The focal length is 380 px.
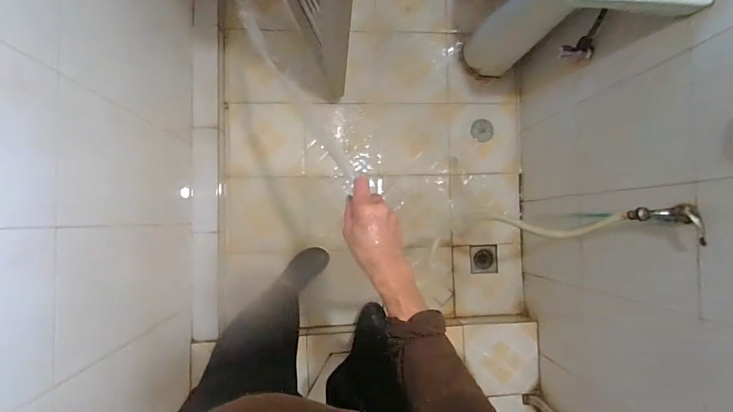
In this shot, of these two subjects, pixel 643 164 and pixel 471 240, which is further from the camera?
pixel 471 240

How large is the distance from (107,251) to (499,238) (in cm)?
110.6

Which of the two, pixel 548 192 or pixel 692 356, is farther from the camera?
pixel 548 192

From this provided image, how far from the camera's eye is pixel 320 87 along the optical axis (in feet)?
4.062

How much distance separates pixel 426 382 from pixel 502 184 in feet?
3.374

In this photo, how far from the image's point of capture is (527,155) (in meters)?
1.266

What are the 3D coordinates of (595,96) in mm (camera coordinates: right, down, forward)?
(597, -285, 990)

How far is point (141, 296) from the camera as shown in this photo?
2.938 ft

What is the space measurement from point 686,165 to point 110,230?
115.3 cm

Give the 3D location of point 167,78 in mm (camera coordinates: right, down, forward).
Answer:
(-550, -353, 1052)

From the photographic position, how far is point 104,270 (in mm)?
752

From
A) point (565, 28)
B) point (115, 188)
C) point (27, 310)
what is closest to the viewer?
point (27, 310)

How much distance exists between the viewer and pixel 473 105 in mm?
1283

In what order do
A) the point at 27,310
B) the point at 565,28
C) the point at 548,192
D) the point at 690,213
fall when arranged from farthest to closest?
the point at 548,192, the point at 565,28, the point at 690,213, the point at 27,310

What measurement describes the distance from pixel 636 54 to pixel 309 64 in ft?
2.886

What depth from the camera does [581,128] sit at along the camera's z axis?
104.8 centimetres

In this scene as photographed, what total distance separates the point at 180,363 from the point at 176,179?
0.516 metres

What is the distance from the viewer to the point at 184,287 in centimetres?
110.0

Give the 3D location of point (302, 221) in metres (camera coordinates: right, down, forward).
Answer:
(-0.207, 0.051, 1.230)

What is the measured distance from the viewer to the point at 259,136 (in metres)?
1.234

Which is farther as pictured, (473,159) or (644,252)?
(473,159)

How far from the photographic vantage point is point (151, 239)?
0.954m

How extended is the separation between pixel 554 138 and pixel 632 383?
678mm
